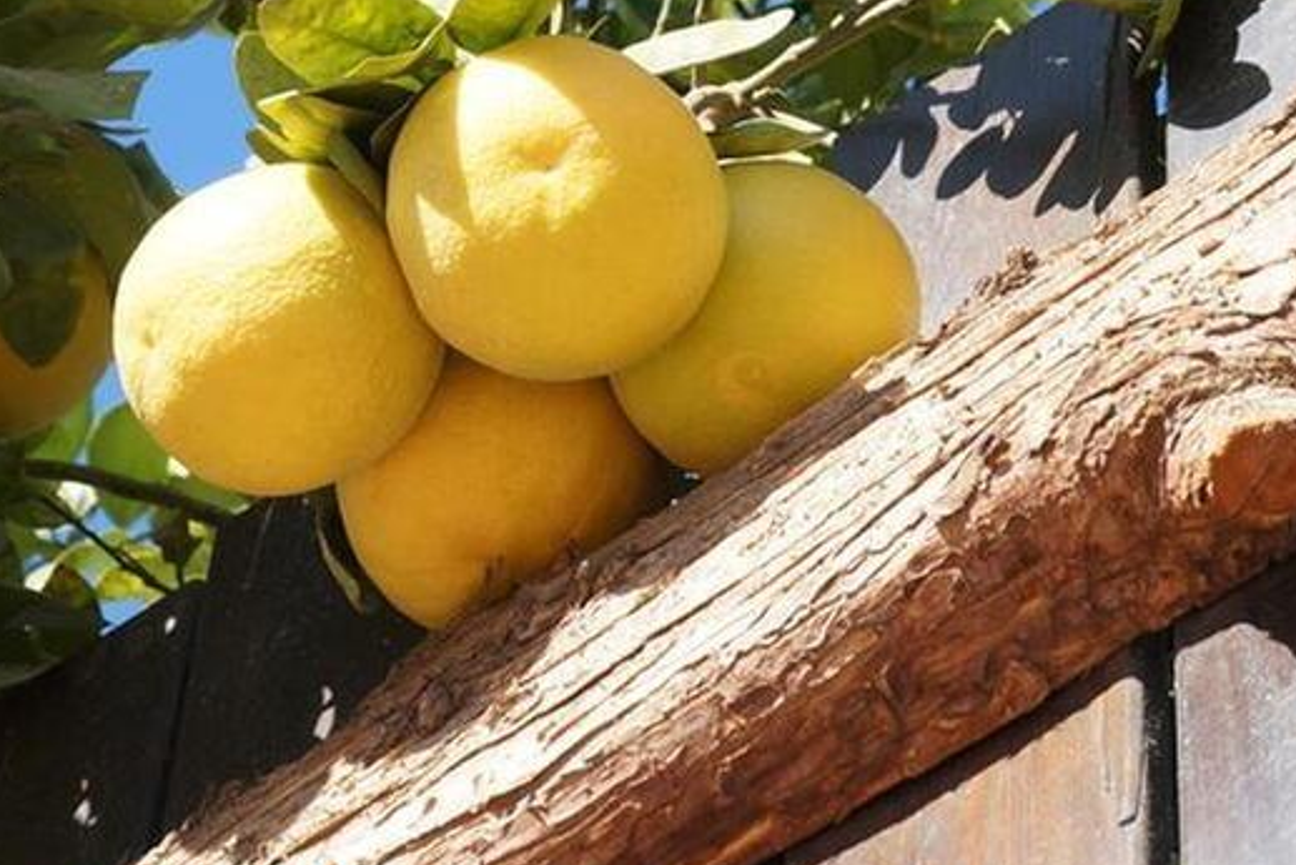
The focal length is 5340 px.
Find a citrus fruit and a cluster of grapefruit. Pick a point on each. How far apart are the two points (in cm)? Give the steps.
Citrus fruit: pixel (555, 209), depth ≈ 158.3 cm
Cluster of grapefruit: pixel (505, 319), depth ≈ 160.3 cm
Difference across the image ≈ 3.5 cm
Depth difference = 160.3 − 158.3 = 2.0 cm
Straight-line distance = √(difference across the image² + depth difference²) = √(3.5² + 2.0²) = 4.0 cm
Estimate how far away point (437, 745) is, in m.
1.602
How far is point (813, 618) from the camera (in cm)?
152.5
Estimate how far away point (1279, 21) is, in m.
1.712
